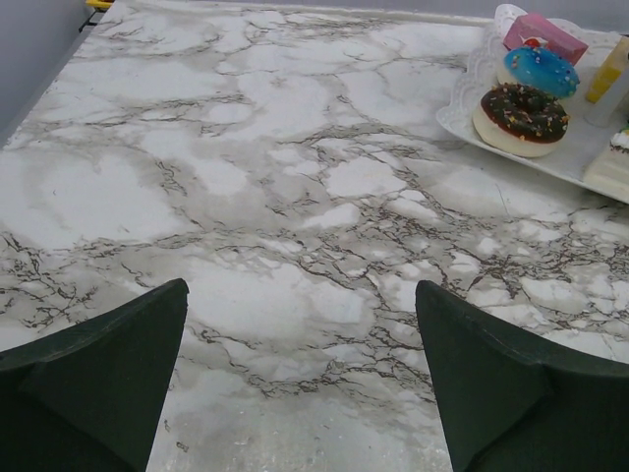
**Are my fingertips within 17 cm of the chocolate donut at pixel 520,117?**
no

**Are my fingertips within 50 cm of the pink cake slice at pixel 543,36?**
yes

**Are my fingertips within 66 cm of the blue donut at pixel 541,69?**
yes

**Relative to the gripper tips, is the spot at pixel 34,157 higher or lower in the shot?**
higher

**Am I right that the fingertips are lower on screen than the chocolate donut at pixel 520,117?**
yes

